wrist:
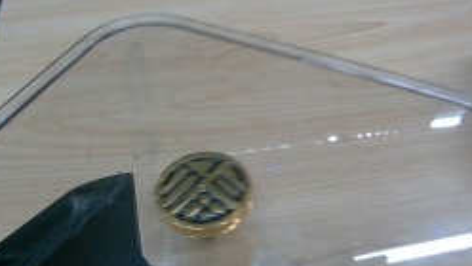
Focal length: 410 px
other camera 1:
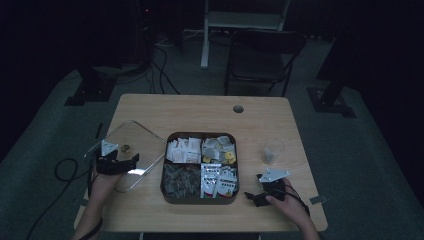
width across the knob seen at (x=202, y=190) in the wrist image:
3.2 cm
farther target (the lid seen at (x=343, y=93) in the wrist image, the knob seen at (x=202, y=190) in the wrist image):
The lid
